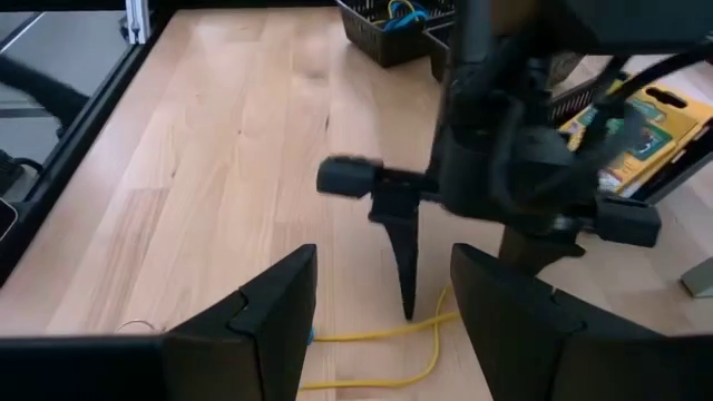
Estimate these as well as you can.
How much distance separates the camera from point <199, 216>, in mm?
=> 294 mm.
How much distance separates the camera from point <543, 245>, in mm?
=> 187 mm.
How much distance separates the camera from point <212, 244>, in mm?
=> 277 mm.
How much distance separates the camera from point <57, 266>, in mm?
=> 263 mm.
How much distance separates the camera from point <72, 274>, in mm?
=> 259 mm.
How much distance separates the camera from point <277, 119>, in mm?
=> 375 mm.
